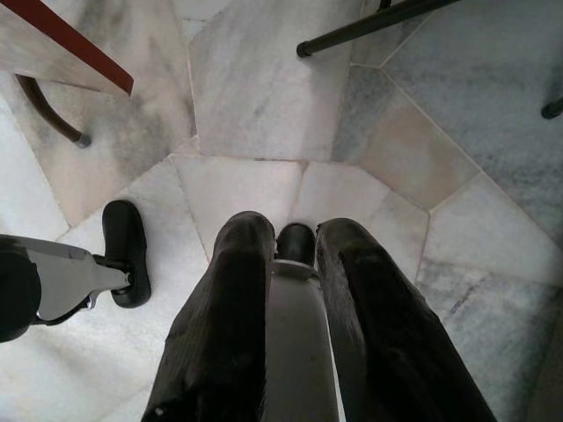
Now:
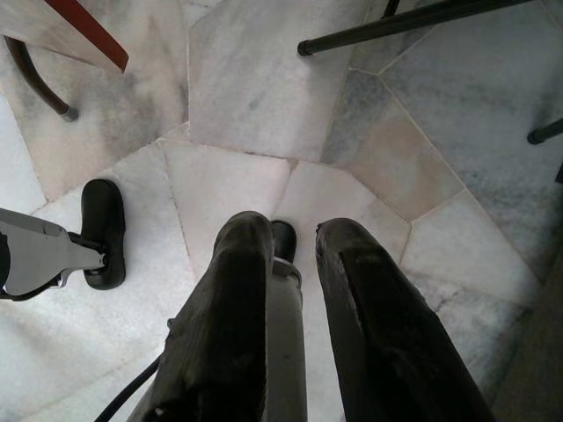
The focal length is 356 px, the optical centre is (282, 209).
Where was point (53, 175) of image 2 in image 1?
[73, 201]
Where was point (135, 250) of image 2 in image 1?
[158, 266]
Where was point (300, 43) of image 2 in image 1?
[298, 45]
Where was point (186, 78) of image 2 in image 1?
[190, 93]
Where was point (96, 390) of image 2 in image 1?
[134, 406]
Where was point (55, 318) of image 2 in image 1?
[89, 339]
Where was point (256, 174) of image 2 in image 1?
[268, 179]
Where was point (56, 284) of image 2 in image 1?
[86, 306]
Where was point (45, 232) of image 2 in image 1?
[71, 257]
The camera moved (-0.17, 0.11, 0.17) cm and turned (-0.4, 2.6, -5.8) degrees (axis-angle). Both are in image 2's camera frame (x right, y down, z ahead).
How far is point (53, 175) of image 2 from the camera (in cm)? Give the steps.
Match in image 1: (73, 201)
Lens distortion: small
With the camera's turn undone = (73, 201) rotated by (0.4, -2.6, 5.8) degrees = (53, 176)
Parallax in y = 176 - 175 = 1 px, too small to triangulate
Depth by eye ≈ 63.8 cm
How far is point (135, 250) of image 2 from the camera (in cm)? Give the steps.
Match in image 1: (158, 266)
Lens distortion: small
With the camera's turn undone = (158, 266) rotated by (0.4, -2.6, 5.8) degrees = (135, 251)
Parallax in y = 251 - 250 = 1 px, too small to triangulate
Depth by eye ≈ 64.5 cm
